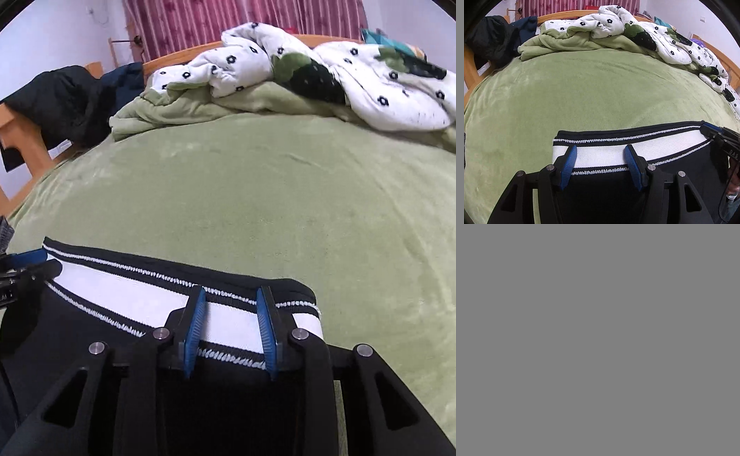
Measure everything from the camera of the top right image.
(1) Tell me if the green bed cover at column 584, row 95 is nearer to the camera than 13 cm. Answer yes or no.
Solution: no
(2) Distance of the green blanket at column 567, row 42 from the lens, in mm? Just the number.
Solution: 428
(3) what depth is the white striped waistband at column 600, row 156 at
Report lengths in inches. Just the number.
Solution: 4.6
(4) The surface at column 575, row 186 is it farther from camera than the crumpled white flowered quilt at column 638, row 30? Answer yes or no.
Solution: no
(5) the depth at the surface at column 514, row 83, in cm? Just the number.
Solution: 27.6
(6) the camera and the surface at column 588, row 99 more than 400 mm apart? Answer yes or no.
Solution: no
